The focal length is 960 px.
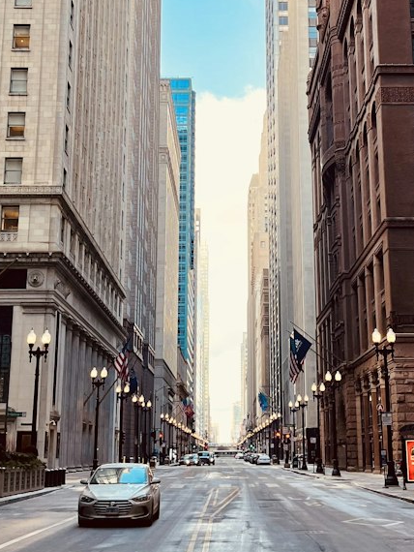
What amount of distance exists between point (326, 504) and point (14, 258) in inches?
1583

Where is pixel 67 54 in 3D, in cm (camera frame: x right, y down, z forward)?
(-1128, -1784, 7650)

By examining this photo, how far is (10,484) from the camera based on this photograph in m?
42.1

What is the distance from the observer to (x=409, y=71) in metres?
69.4

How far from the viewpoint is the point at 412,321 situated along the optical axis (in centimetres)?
6573

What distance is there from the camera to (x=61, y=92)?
244ft

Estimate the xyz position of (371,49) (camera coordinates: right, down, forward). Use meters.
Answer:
(12.93, -17.69, 73.43)

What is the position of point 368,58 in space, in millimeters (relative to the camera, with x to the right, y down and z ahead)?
(12981, -17494, 75592)

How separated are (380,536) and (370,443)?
5673 centimetres

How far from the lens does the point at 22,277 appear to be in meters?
71.4

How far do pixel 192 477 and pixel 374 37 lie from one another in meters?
35.4

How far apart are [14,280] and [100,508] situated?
1894 inches

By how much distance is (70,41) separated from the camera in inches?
3080

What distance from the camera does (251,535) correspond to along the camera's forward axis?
75.8ft

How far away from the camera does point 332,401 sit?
7181 cm

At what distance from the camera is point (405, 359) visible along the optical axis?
215 feet

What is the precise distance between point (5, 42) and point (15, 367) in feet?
82.2

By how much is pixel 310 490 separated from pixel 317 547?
94.2 feet
